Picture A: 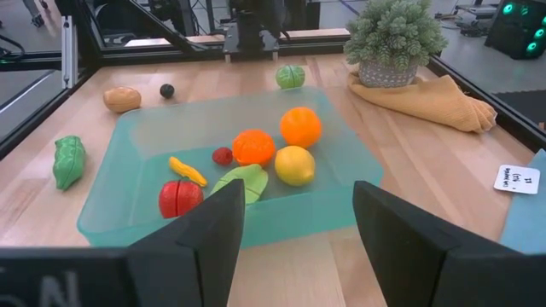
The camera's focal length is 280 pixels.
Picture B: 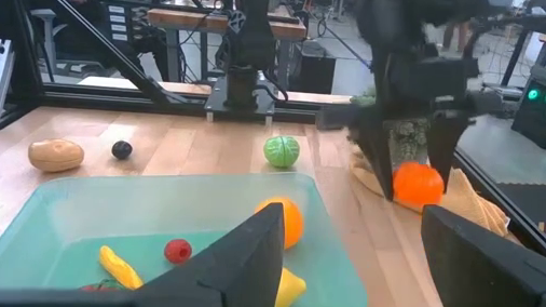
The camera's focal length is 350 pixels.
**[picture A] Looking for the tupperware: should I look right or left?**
Left

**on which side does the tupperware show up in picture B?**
Left

